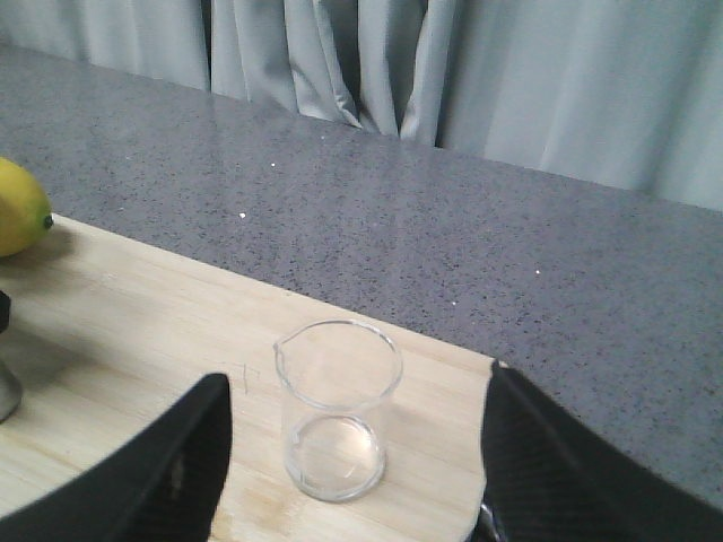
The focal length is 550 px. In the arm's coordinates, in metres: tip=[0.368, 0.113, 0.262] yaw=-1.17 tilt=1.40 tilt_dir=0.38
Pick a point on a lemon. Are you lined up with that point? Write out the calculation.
Lemon: pixel (26, 219)
Spot straight below the gripper: below the image
Gap right in the image ≈ -0.191 m
Gap up in the image ≈ 0.213 m
Image right, in the arm's axes = (cos(yaw), sin(yaw)) = (cos(-1.17), sin(-1.17)) = (0.390, -0.921)
Image up, in the arm's axes = (-sin(yaw), cos(yaw)) = (0.921, 0.390)
Move = gap right × image right + gap up × image up = -0.191 × (0.390, -0.921) + 0.213 × (0.921, 0.390) = (0.122, 0.259) m
Target = tip + move = (0.368, 0.113) + (0.122, 0.259) = (0.490, 0.372) m
Distance to move = √(0.122² + 0.259²) = 0.286 m
Lined up (within 0.02 m)? 0.286 ≥ 0.02, so no
